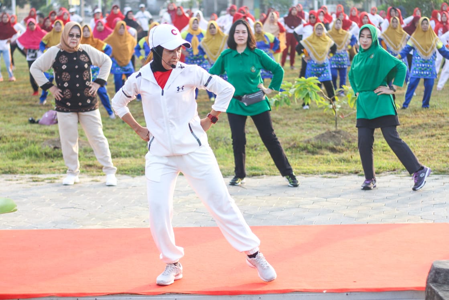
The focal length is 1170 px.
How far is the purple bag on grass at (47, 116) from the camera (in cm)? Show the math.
Edges: (38, 121), (57, 121)
Actual span ≈ 35.4 cm
Apparent span = 57 - 38 = 19 px
Depth = focal length × actual span / apparent span = 1170 × 35.4 / 19 = 2179.9 cm
